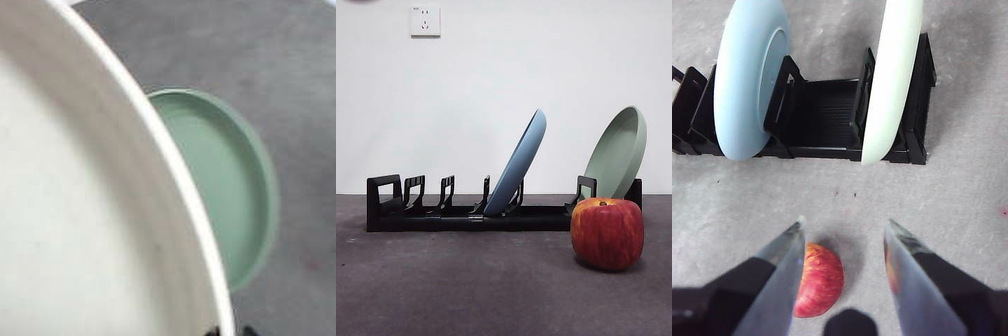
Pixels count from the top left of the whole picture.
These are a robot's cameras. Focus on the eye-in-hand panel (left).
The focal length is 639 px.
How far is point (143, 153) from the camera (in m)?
0.146
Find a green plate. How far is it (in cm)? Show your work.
Location: (228, 184)
Edge pixels: (193, 90), (265, 259)
Apparent size = sqrt((265 - 193)^2 + (259 - 90)^2) = 184 px
Actual size ≈ 16.2 cm
Depth = focal length * actual size / apparent size = 639 * 16.2 / 184 = 56.3 cm
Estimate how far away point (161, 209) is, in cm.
14.9
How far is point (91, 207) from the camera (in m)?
0.157
